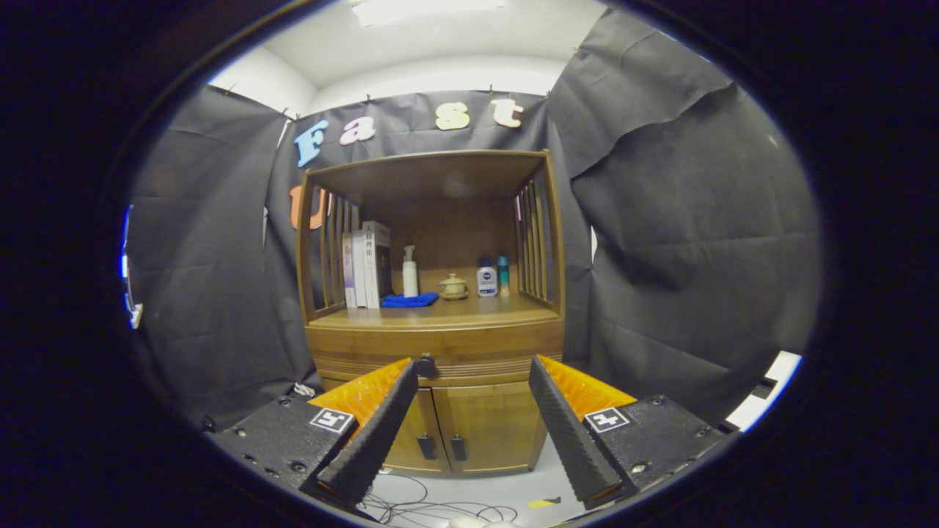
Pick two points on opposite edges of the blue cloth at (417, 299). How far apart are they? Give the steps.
Actual span ~ 16.5 cm
Endpoints: (380, 303), (438, 297)
Span in the image = sqrt((438 - 380)**2 + (303 - 297)**2) = 58 px
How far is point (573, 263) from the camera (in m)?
1.054
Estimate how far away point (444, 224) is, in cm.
75.7
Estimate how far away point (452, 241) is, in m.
0.760
